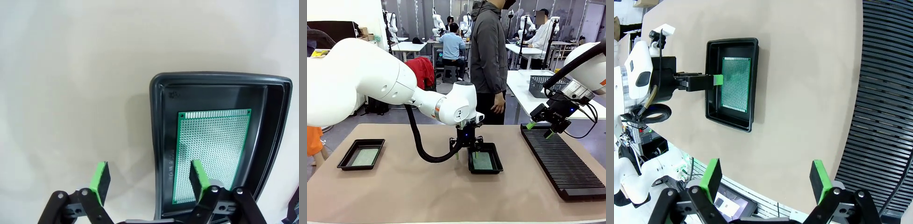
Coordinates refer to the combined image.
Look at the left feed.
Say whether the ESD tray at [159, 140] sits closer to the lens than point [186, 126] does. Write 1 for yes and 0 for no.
1
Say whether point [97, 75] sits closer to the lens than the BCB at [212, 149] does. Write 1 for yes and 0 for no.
1
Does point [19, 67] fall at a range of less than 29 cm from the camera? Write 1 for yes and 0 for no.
1
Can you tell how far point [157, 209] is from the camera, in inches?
5.7 in
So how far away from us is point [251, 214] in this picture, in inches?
2.8 in
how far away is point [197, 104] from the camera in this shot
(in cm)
14.6 cm
